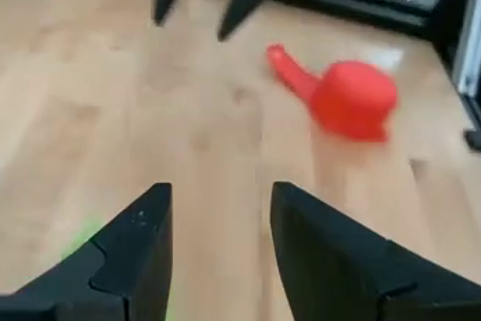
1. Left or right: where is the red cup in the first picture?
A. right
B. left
A.
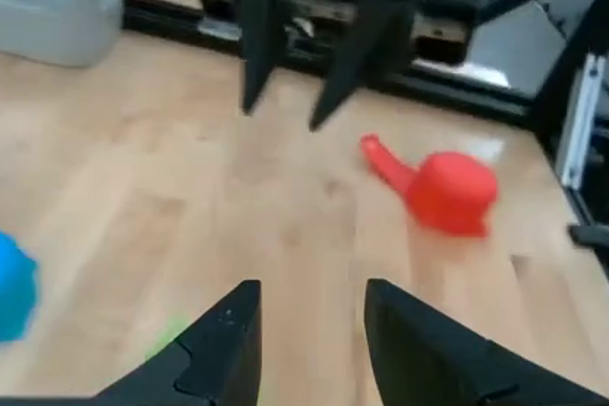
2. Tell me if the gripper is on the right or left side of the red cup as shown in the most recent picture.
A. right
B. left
B.
